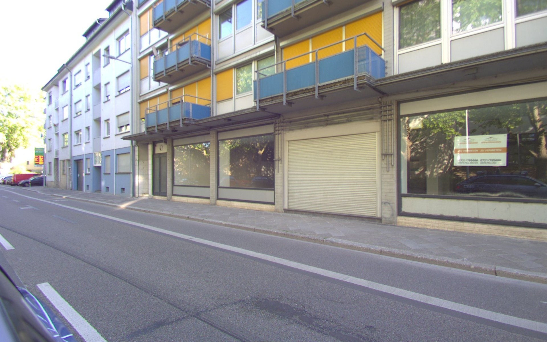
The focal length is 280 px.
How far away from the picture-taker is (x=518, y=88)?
617cm

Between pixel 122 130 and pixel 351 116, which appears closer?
pixel 351 116

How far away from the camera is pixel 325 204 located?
9319 mm

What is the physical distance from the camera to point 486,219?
655 cm

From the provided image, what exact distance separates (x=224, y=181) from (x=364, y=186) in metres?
6.97

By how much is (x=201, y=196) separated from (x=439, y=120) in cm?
1045

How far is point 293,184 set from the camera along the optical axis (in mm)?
10232

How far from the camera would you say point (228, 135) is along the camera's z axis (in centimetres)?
1259

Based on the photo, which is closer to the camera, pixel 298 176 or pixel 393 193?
pixel 393 193

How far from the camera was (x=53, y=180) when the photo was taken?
113ft

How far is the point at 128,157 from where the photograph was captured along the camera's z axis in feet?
64.6

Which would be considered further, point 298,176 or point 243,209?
point 243,209

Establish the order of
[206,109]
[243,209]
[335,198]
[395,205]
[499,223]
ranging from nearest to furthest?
[499,223] → [395,205] → [335,198] → [243,209] → [206,109]

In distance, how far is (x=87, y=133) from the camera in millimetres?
26049

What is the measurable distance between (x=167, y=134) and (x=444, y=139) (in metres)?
13.4

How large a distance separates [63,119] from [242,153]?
24509 mm

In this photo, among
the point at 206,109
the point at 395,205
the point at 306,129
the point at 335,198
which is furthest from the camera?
the point at 206,109

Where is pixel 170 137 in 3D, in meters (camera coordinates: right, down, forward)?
(-5.39, -1.74, 15.55)

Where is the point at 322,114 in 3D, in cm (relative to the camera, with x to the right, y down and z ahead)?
(174, -175, 923)

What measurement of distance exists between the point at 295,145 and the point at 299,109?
1208 mm

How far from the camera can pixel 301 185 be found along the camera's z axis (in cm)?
999

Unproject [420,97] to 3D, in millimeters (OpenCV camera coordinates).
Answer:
(3974, -1850, 7458)

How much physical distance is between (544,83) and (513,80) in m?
0.51
